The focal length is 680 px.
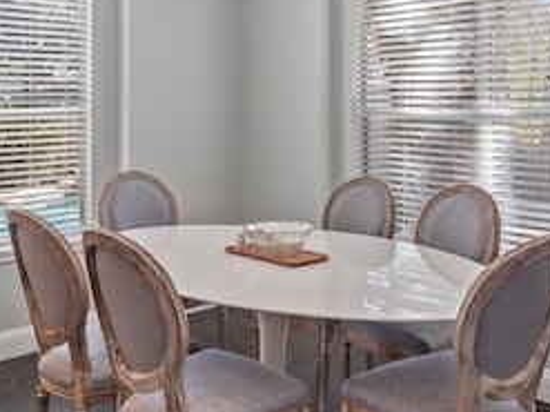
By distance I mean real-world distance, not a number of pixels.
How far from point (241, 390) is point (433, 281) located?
28.7 inches

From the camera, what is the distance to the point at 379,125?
3.99 meters

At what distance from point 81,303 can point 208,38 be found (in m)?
2.66

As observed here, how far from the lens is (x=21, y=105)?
3.88 meters

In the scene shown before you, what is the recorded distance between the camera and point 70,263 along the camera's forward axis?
2.20m

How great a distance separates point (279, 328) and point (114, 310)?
36.4 inches

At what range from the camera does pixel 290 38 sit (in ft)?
14.1

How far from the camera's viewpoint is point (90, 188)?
421cm

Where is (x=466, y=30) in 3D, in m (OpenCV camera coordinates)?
(1.00, -0.92, 3.40)

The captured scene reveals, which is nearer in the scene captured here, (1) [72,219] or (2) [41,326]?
(2) [41,326]

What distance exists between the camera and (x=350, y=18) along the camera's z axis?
13.2 ft

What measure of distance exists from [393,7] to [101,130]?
1.93m

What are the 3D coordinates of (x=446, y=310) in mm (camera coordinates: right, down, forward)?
(505, 299, 2006)

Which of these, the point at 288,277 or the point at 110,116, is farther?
the point at 110,116

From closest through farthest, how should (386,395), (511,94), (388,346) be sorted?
1. (386,395)
2. (388,346)
3. (511,94)

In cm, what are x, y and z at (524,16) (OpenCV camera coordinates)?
(121, -92, 313)

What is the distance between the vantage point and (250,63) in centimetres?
460

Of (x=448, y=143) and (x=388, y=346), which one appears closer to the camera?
(x=388, y=346)

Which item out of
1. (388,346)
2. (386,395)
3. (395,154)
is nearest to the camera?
(386,395)

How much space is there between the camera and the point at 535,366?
2.00m

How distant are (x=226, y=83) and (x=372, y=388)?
9.53ft

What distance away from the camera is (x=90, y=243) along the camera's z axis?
6.51ft

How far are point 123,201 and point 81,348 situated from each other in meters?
1.37
